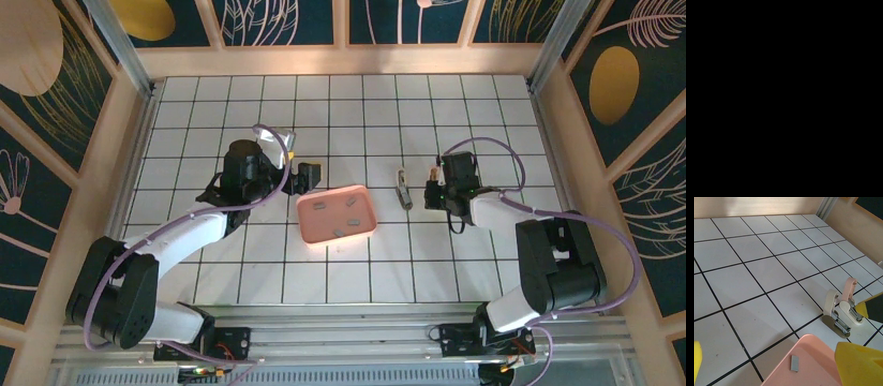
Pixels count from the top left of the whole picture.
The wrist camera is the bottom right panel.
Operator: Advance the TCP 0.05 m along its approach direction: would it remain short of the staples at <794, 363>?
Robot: yep
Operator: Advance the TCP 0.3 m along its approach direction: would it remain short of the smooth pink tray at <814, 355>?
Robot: nope
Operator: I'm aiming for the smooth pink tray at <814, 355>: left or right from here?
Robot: right
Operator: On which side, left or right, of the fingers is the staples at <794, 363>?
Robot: right
